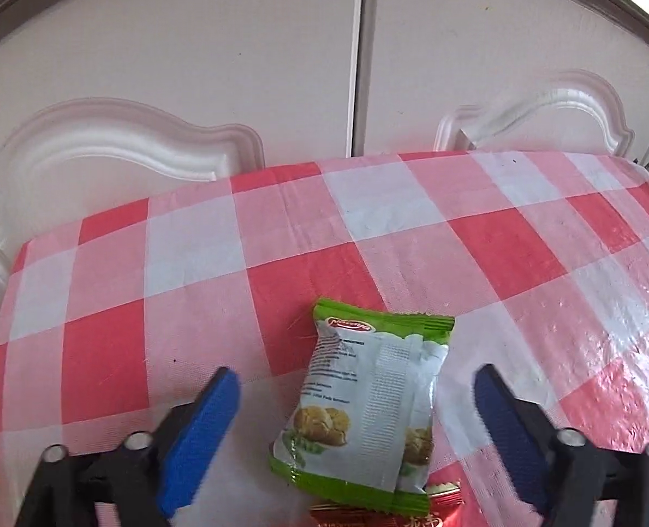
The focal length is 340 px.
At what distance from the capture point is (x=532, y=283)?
15.1 centimetres

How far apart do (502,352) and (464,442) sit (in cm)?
4.5

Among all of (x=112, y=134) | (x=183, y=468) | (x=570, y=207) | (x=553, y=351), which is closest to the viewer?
(x=183, y=468)

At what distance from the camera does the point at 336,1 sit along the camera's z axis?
0.14 metres

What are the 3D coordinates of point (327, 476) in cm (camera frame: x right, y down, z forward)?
(0.0, 6.6, 9.0)

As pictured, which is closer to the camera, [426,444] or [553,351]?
[426,444]

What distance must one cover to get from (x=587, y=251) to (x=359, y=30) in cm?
19.3

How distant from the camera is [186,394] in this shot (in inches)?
4.80

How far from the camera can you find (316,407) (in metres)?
0.10

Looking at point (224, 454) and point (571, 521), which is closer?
point (571, 521)

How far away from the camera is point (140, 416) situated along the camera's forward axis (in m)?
0.12

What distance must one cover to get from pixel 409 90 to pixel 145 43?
0.16m

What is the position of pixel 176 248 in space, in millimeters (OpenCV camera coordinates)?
(-80, -9, 170)

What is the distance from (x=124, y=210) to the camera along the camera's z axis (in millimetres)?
191

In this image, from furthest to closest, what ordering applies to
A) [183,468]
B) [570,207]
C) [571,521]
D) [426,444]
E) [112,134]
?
[570,207]
[112,134]
[426,444]
[183,468]
[571,521]

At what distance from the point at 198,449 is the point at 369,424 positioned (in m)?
0.05

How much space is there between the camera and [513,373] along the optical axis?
123 mm

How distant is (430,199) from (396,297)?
0.07 meters

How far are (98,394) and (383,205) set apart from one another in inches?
7.01

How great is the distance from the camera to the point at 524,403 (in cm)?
7.6

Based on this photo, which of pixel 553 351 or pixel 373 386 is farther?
pixel 553 351

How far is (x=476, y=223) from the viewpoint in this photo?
178mm

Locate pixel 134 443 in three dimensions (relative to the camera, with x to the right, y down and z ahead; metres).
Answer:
(-0.051, 0.045, 0.068)
